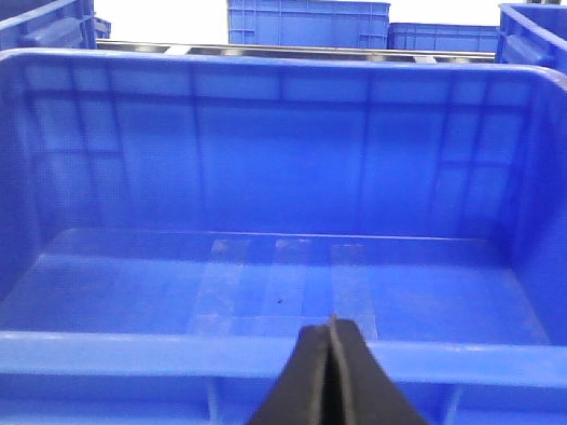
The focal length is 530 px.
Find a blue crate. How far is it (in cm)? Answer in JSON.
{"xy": [271, 22], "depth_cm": 113.2}
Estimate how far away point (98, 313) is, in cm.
37.1
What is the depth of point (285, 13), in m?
1.124
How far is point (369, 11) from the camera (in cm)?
111.9
